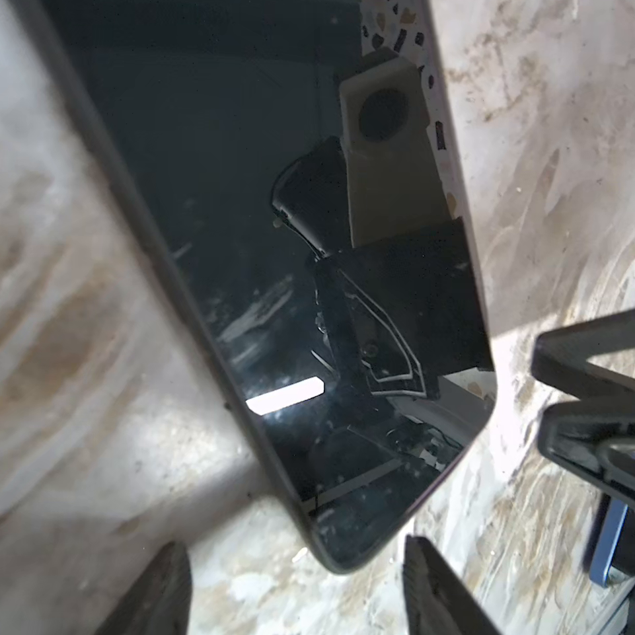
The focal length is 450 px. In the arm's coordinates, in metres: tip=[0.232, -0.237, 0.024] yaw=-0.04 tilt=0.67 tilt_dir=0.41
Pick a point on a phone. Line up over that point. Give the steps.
Phone: at (226, 22)
Going straight down, the gripper lands at: (251, 530)
Gap right in the picture ~ -0.005 m
Gap up in the picture ~ 0.102 m
Picture right, in the arm's axes = (cos(yaw), sin(yaw)) = (cos(-0.04), sin(-0.04)) = (0.999, -0.040)
Picture up, in the arm's axes = (-sin(yaw), cos(yaw)) = (0.040, 0.999)
Move = gap right * picture right + gap up * picture up = -0.005 * (0.999, -0.040) + 0.102 * (0.040, 0.999) = (-0.001, 0.102) m
New position = tip + move = (0.232, -0.237) + (-0.001, 0.102) = (0.231, -0.135) m
Length of the move = sqrt((-0.001)**2 + 0.102**2) = 0.102 m
Lined up to begin with (within 0.02 m)? 0.102 >= 0.02, so no
